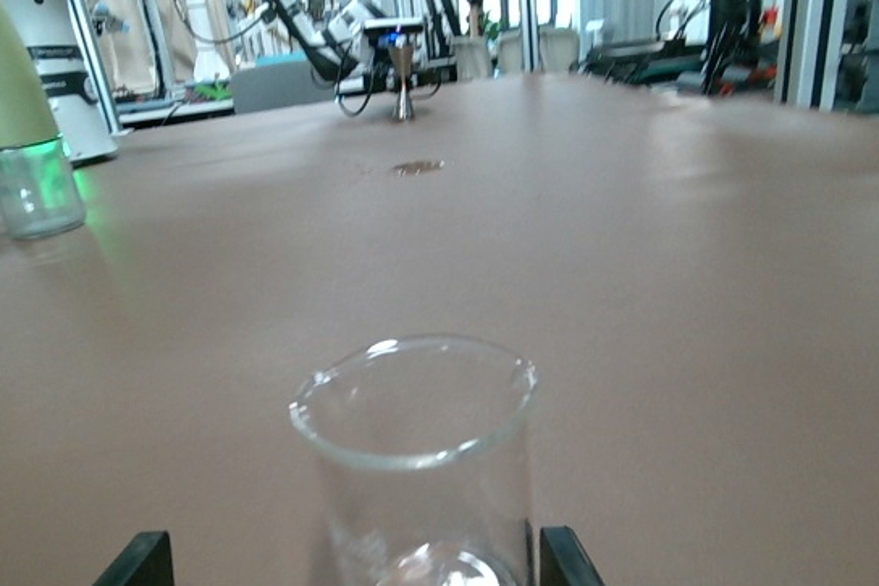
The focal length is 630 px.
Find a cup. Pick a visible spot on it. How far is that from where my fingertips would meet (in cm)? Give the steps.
Where the fingertips would meet: pixel (358, 536), depth ≈ 16.4 cm
Cup: pixel (416, 423), depth ≈ 20.4 cm
Ahead = object depth - fingertip depth = 20.4 - 16.4 = 4.0 cm
Right of the fingertips ≈ 1.6 cm
Down from the fingertips ≈ -2.2 cm
Total distance = sqrt(ahead^2 + right^2 + down^2) = sqrt(4.0^2 + 1.6^2 + (-2.2)^2) = 4.8 cm
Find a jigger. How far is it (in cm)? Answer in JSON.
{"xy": [401, 49], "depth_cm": 96.6}
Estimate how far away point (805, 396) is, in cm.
21.0
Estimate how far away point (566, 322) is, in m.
0.286
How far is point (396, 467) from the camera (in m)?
0.159
